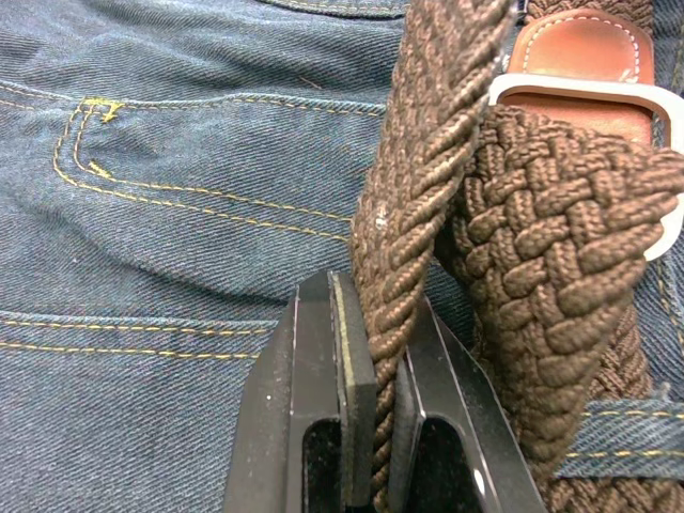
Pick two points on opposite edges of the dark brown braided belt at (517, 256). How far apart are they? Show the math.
True span ≈ 4.5 cm
Endpoints: (352, 256), (643, 256)
Span in pixels = 643 - 352 = 291 px
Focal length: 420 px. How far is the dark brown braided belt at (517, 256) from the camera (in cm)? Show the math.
Distance = focal length × true span / span in pixels = 420 × 4.5 / 291 = 6.5 cm
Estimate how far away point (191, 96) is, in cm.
13.7
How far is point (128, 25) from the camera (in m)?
0.16
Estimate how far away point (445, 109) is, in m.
0.06
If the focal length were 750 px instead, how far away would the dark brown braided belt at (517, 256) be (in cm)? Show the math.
Distance = focal length × true span / span in pixels = 750 × 4.5 / 291 = 11.6 cm
